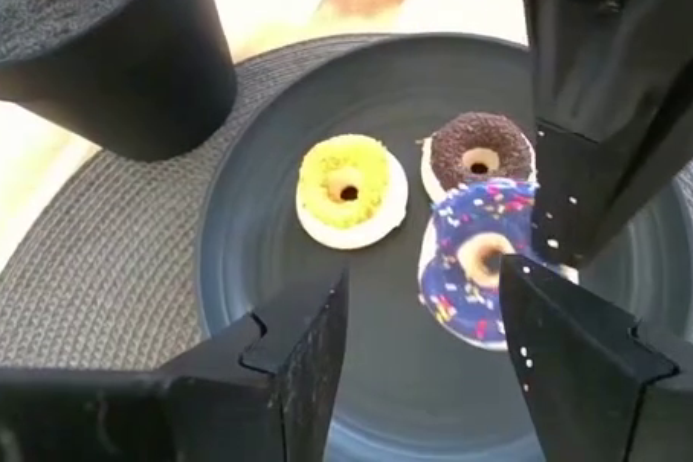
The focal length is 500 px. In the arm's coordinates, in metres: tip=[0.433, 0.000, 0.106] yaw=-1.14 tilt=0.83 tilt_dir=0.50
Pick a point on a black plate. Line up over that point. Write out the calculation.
Black plate: at (431, 406)
Where the gripper would land: (414, 354)
Gap right in the image ≈ 0.006 m
Gap up in the image ≈ -0.019 m
Image right, in the arm's axes = (cos(yaw), sin(yaw)) = (cos(-1.14), sin(-1.14)) = (0.418, -0.909)
Image up, in the arm's axes = (-sin(yaw), cos(yaw)) = (0.909, 0.418)
Move = gap right × image right + gap up × image up = 0.006 × (0.418, -0.909) + (-0.019) × (0.909, 0.418) = (-0.015, -0.013) m
New position = tip + move = (0.433, 0.000) + (-0.015, -0.013) = (0.418, -0.013) m
Length of the move = √((-0.015)² + (-0.013)²) = 0.01985 m
Already lined up (within 0.02 m)? 0.01985 < 0.02, so yes
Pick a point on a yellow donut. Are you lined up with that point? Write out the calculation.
Yellow donut: at (353, 186)
Where the gripper would land: (414, 354)
Gap right in the image ≈ -0.024 m
Gap up in the image ≈ 0.069 m
Image right, in the arm's axes = (cos(yaw), sin(yaw)) = (cos(-1.14), sin(-1.14)) = (0.418, -0.909)
Image up, in the arm's axes = (-sin(yaw), cos(yaw)) = (0.909, 0.418)
Move = gap right × image right + gap up × image up = -0.024 × (0.418, -0.909) + 0.069 × (0.909, 0.418) = (0.053, 0.051) m
New position = tip + move = (0.433, 0.000) + (0.053, 0.051) = (0.486, 0.051) m
Length of the move = √(0.053² + 0.051²) = 0.074 m
Lined up (within 0.02 m)? 0.074 ≥ 0.02, so no
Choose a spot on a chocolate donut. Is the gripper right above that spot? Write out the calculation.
Chocolate donut: at (481, 150)
Where the gripper would land: (414, 354)
Gap right in the image ≈ 0.033 m
Gap up in the image ≈ 0.083 m
Image right, in the arm's axes = (cos(yaw), sin(yaw)) = (cos(-1.14), sin(-1.14)) = (0.418, -0.909)
Image up, in the arm's axes = (-sin(yaw), cos(yaw)) = (0.909, 0.418)
Move = gap right × image right + gap up × image up = 0.033 × (0.418, -0.909) + 0.083 × (0.909, 0.418) = (0.089, 0.005) m
New position = tip + move = (0.433, 0.000) + (0.089, 0.005) = (0.522, 0.005) m
Length of the move = √(0.089² + 0.005²) = 0.089 m
Lined up (within 0.02 m)? 0.089 ≥ 0.02, so no
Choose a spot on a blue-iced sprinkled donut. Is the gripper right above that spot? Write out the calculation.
Blue-iced sprinkled donut: at (478, 231)
Where the gripper would land: (414, 354)
Gap right in the image ≈ 0.020 m
Gap up in the image ≈ 0.024 m
Image right, in the arm's axes = (cos(yaw), sin(yaw)) = (cos(-1.14), sin(-1.14)) = (0.418, -0.909)
Image up, in the arm's axes = (-sin(yaw), cos(yaw)) = (0.909, 0.418)
Move = gap right × image right + gap up × image up = 0.020 × (0.418, -0.909) + 0.024 × (0.909, 0.418) = (0.030, -0.008) m
New position = tip + move = (0.433, 0.000) + (0.030, -0.008) = (0.463, -0.008) m
Length of the move = √(0.030² + (-0.008)²) = 0.031 m
Lined up (within 0.02 m)? 0.031 ≥ 0.02, so no
